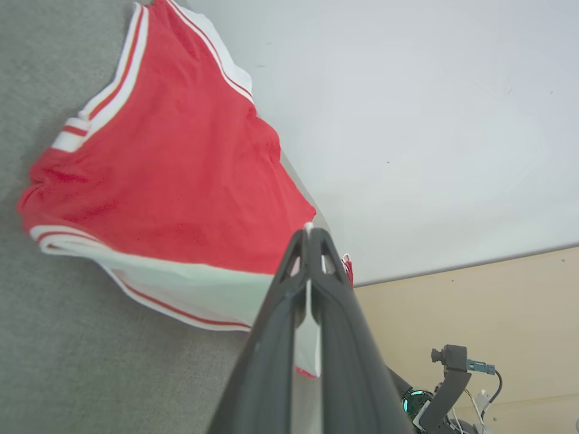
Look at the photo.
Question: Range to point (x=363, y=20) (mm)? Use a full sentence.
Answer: Point (x=363, y=20) lies at roughly 540 mm from the camera.

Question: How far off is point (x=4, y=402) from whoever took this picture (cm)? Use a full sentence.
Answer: Seen from the camera, point (x=4, y=402) lies at a depth of 13.3 cm.

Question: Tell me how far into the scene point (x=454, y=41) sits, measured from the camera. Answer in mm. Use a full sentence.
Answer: Measured from the camera, point (x=454, y=41) is 562 mm away.

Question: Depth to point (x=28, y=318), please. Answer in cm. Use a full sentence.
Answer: Relative to the camera, point (x=28, y=318) sits at a depth of 14.5 cm.

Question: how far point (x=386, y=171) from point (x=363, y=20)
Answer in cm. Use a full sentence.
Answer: As the crow flies, point (x=386, y=171) to point (x=363, y=20) is 40.5 cm.

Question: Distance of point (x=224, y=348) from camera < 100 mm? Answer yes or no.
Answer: No.

